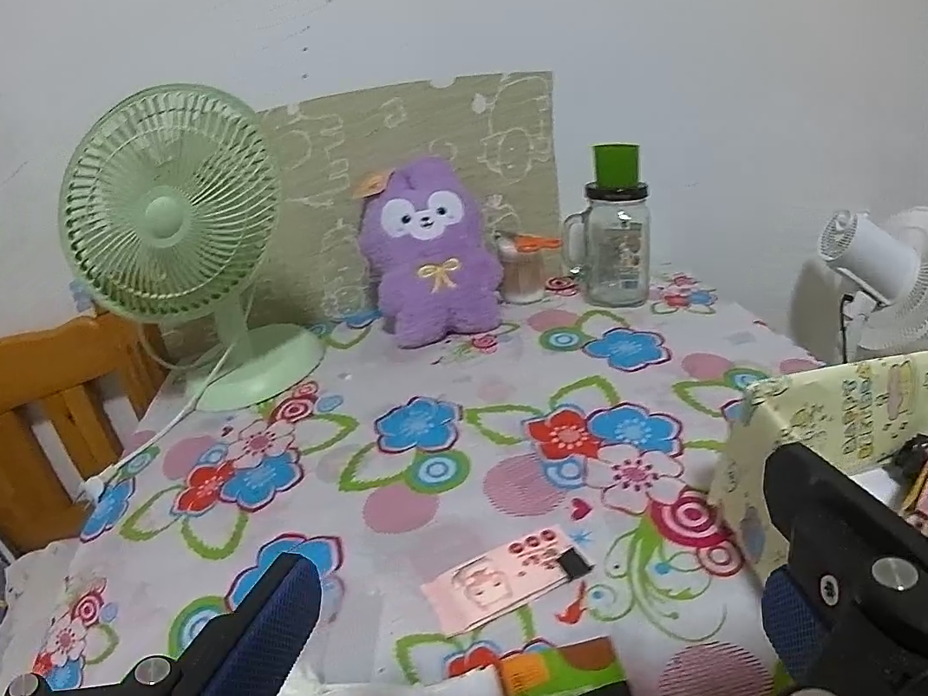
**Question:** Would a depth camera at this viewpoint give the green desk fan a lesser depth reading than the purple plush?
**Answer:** Yes.

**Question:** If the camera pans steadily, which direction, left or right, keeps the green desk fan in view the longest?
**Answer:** Left.

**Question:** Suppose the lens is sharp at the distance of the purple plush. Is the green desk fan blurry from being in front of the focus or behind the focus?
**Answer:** In front of the focus.

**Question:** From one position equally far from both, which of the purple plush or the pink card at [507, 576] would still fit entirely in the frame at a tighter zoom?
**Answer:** The pink card.

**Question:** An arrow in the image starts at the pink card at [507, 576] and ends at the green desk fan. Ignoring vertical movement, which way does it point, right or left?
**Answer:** Left.

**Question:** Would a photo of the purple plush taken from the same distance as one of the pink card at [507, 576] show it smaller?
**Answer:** No.

